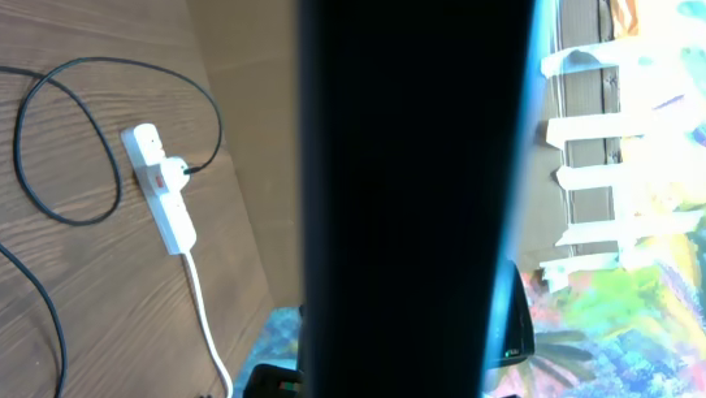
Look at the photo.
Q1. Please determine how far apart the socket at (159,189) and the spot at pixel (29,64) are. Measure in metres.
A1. 0.216

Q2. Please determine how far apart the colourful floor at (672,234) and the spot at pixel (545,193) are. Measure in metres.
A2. 0.309

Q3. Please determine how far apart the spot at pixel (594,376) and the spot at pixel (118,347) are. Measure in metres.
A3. 1.078

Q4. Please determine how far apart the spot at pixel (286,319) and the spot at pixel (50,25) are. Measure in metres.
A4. 0.802

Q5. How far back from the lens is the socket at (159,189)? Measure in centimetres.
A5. 63.1

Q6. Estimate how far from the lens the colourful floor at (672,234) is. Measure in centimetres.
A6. 93.3

